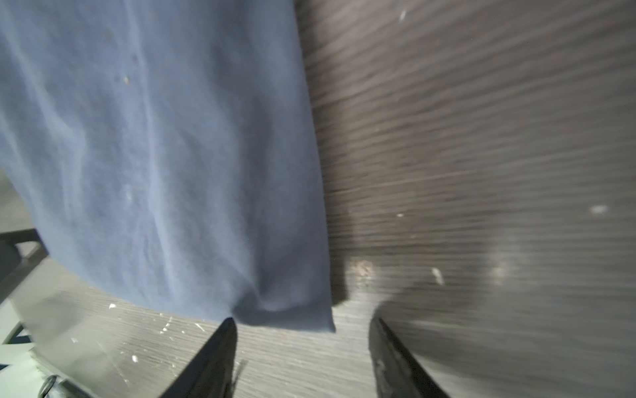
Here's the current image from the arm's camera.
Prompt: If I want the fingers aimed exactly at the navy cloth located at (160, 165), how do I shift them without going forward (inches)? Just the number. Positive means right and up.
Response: [-1.9, +2.5]

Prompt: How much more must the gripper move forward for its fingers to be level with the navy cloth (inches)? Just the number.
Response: 0.4

